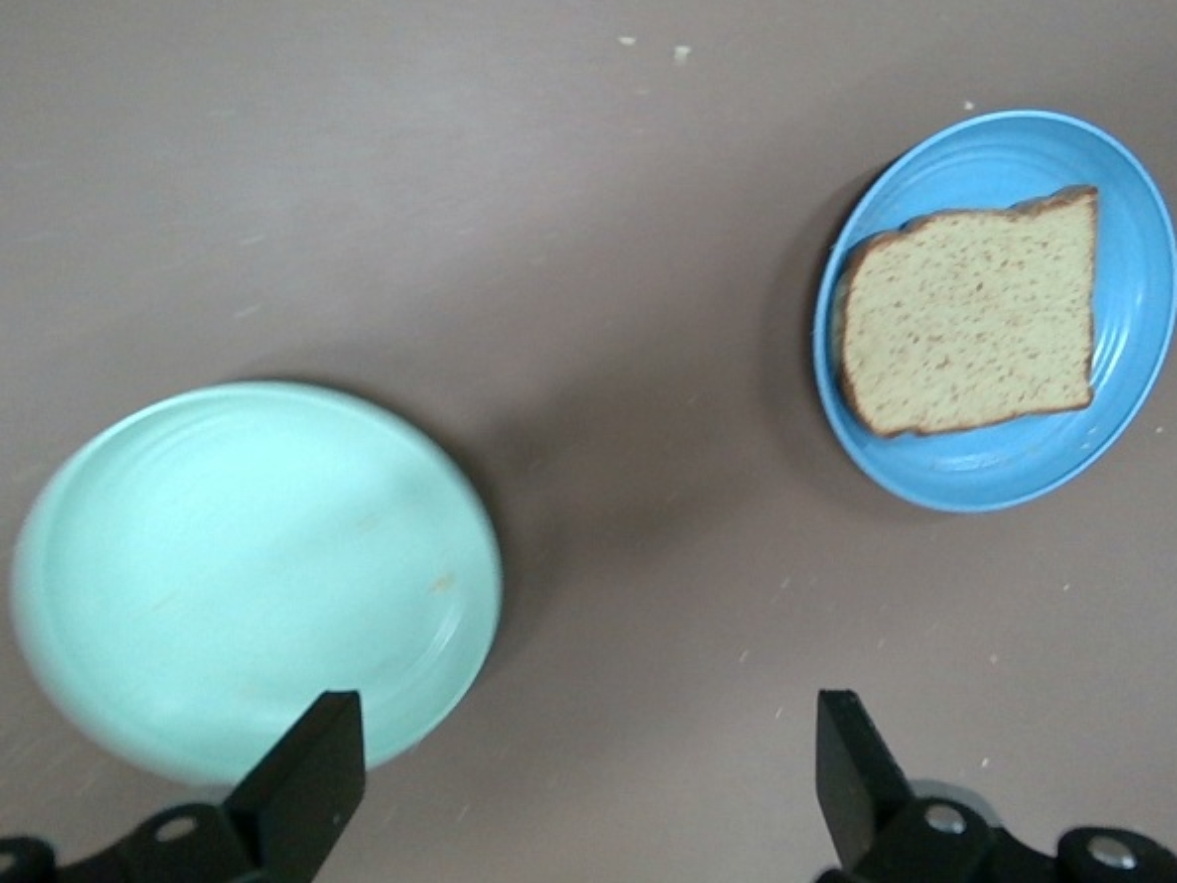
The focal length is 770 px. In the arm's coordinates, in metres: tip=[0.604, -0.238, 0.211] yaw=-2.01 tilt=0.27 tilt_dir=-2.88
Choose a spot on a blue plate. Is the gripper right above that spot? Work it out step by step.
Blue plate: pixel (995, 159)
Spot straight below the gripper: (539, 416)
Error right in the picture ≈ 0.229 m
Error up in the picture ≈ 0.115 m
Picture right, in the arm's axes = (cos(yaw), sin(yaw)) = (cos(-2.01), sin(-2.01)) = (-0.425, -0.905)
Picture up, in the arm's axes = (-sin(yaw), cos(yaw)) = (0.905, -0.425)
Move = error right × picture right + error up × picture up = 0.229 × (-0.425, -0.905) + 0.115 × (0.905, -0.425) = (0.007, -0.256) m
Goal = tip + move = (0.604, -0.238) + (0.007, -0.256) = (0.611, -0.494) m
Length of the move = √(0.007² + (-0.256)²) = 0.256 m
Lined up (within 0.02 m)? 0.256 ≥ 0.02, so no
